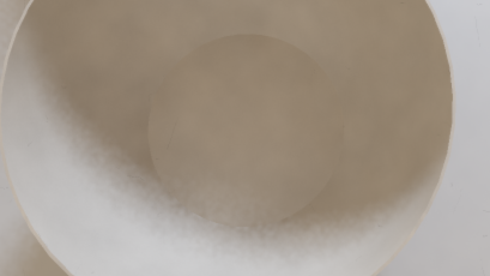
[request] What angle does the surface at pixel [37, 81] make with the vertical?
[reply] ~8°
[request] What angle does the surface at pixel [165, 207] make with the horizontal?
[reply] ~44°
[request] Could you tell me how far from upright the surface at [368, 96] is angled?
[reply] ~39°
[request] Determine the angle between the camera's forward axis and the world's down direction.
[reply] ~11°
